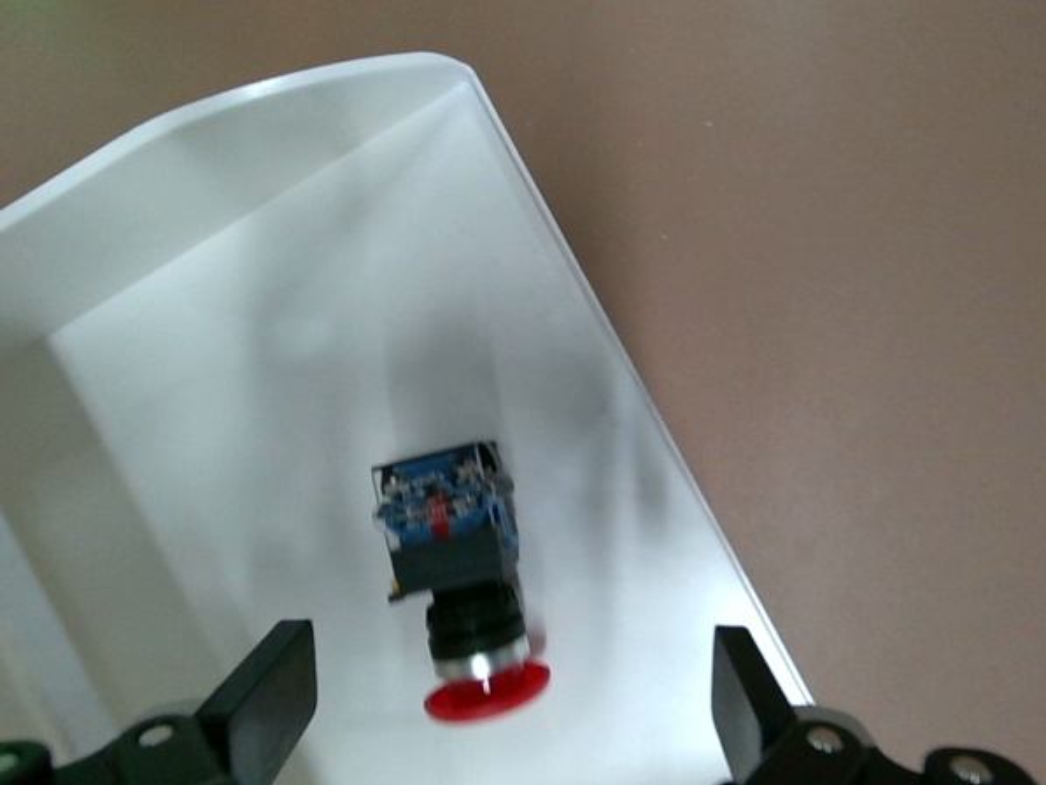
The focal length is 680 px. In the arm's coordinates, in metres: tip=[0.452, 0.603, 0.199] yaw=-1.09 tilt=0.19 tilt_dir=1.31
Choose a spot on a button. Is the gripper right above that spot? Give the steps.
Button: at (452, 559)
Where the gripper would land: (554, 582)
Error right in the image ≈ -0.024 m
Error up in the image ≈ 0.014 m
Image right, in the arm's axes = (cos(yaw), sin(yaw)) = (cos(-1.09), sin(-1.09)) = (0.462, -0.887)
Image up, in the arm's axes = (-sin(yaw), cos(yaw)) = (0.887, 0.462)
Move = error right * image right + error up * image up = -0.024 * (0.462, -0.887) + 0.014 * (0.887, 0.462) = (0.001, 0.028) m
New position = tip + move = (0.452, 0.603) + (0.001, 0.028) = (0.453, 0.631) m
Distance to move = sqrt(0.001^2 + 0.028^2) = 0.028 m
Lined up (within 0.02 m)? 0.028 >= 0.02, so no
